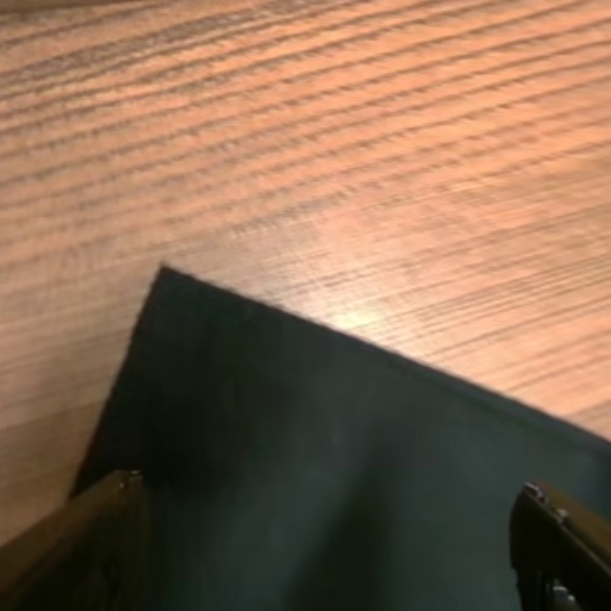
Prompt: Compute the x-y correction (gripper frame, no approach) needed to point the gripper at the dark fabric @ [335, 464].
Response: The gripper should go 0.1 centimetres right and 3.6 centimetres down.

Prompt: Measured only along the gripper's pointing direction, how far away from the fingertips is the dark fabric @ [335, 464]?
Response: Roughly 4.9 centimetres ahead of the tips.

